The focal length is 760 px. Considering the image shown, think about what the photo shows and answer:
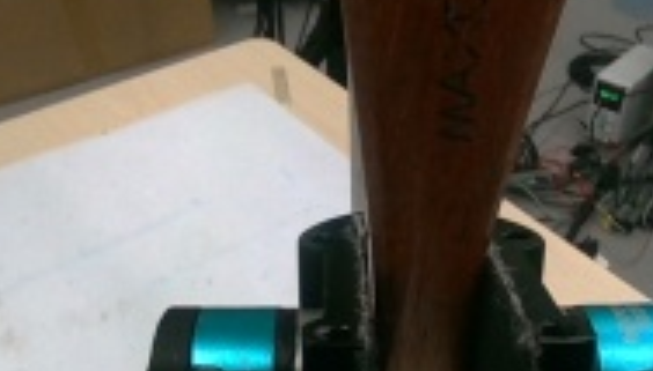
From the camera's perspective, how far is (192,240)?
500 millimetres

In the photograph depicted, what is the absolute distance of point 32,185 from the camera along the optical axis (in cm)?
56.0

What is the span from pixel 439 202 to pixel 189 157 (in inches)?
20.18

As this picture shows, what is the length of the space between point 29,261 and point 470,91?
470 millimetres

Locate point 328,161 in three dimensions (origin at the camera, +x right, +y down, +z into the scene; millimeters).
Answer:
(1, -17, 569)

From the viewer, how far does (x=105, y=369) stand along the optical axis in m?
0.41

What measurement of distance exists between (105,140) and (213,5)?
1.85 metres

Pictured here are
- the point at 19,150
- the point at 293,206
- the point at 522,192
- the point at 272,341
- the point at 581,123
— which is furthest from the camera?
the point at 581,123

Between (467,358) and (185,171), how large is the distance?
48.9cm

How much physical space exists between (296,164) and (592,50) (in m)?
1.71

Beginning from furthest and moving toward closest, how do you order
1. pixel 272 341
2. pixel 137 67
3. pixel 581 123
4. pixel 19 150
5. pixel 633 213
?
1. pixel 137 67
2. pixel 581 123
3. pixel 633 213
4. pixel 19 150
5. pixel 272 341

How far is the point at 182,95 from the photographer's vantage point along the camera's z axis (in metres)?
0.69

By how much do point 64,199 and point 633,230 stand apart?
1.21 m

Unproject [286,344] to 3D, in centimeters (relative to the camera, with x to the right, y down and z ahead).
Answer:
(-0.4, 1.8, 8.3)

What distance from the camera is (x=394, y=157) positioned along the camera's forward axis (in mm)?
78

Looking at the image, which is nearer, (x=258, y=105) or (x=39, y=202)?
(x=39, y=202)

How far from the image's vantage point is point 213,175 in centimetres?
56.1

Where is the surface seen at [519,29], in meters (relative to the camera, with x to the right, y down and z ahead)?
(0.017, -0.014, 0.069)

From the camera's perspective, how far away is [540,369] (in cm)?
7.3

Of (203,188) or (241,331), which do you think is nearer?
(241,331)

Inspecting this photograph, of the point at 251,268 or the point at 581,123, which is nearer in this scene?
the point at 251,268

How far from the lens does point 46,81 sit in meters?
2.02

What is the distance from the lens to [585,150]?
1643 millimetres
